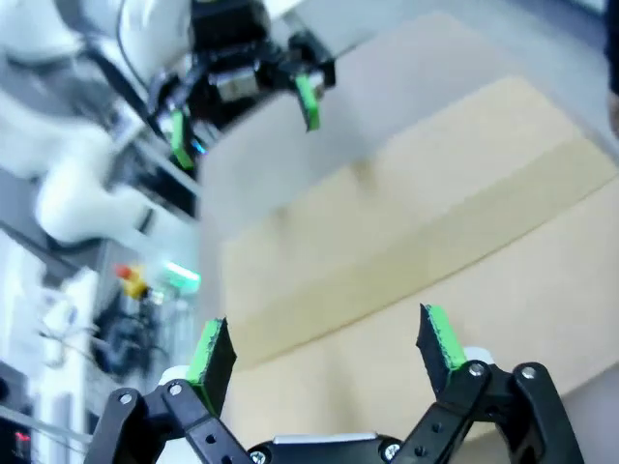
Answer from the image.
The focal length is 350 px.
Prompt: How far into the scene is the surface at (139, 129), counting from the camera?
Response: 138.2 centimeters

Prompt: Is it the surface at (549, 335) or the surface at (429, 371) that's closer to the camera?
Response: the surface at (429, 371)

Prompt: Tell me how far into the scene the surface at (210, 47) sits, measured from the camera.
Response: 26.1 centimeters

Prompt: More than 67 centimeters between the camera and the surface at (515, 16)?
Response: yes

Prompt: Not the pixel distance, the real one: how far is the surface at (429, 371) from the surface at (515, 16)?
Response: 239.4 centimeters

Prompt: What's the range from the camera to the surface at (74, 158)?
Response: 51.7 centimeters

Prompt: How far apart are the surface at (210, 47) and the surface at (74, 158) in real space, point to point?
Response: 42.0 centimeters

